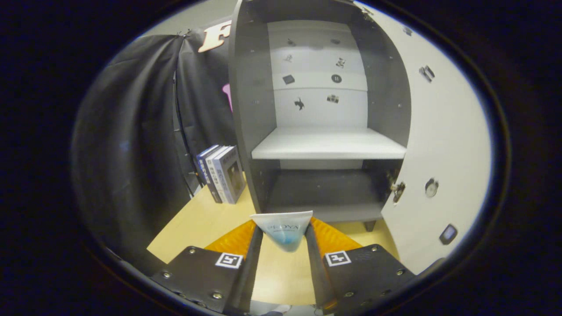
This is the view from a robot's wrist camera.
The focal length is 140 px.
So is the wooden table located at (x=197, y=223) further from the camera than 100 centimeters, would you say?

no

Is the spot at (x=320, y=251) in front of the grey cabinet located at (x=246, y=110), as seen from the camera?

yes

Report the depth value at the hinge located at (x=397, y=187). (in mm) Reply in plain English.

From the lens, the hinge located at (x=397, y=187) is about 249 millimeters away.

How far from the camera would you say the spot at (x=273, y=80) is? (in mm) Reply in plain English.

The estimated depth of the spot at (x=273, y=80) from the camera is 447 millimeters.

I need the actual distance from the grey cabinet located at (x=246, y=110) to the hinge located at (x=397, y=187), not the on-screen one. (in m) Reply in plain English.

The distance from the grey cabinet located at (x=246, y=110) to the hinge located at (x=397, y=187) is 0.381 meters.

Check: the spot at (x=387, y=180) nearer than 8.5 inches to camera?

no

